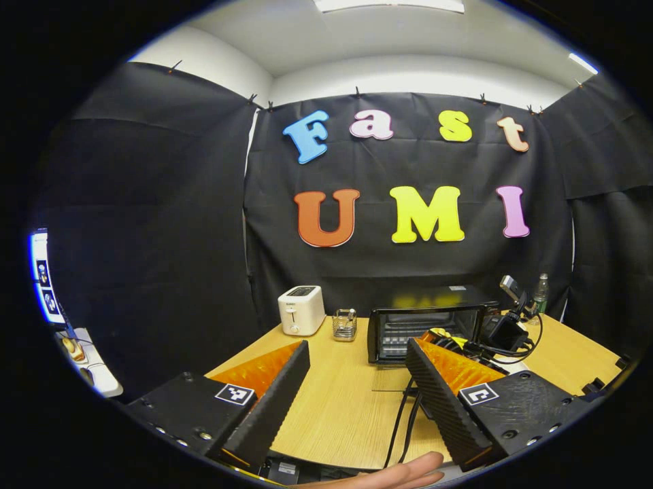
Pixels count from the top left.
Seen from the camera, which is farther off, pixel (220, 310) or pixel (180, 221)?
Pixel (220, 310).
What distance separates pixel (279, 221) from the camera?
1025 mm.
What's the distance to pixel (437, 142) from the camera position?
871 mm.
Depth reading at pixel (228, 183)?
912 mm.
